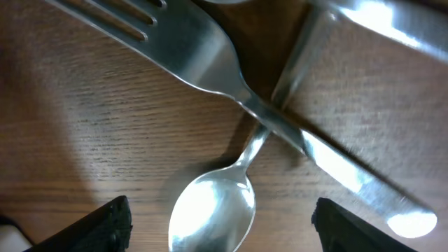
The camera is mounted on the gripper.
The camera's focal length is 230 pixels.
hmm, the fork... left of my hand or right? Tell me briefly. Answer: Left, I think.
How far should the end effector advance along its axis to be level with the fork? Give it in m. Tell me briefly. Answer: Around 0.018 metres forward.
